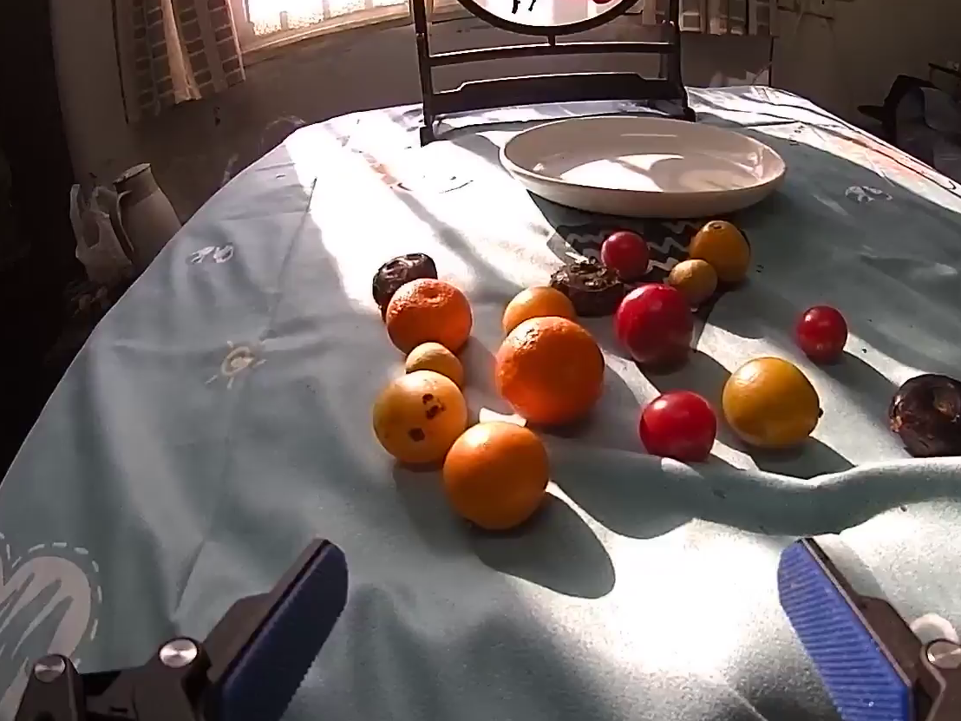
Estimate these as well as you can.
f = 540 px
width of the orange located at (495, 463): 3.7 cm
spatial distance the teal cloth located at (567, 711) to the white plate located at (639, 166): 47.2 cm
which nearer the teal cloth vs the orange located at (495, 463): the teal cloth
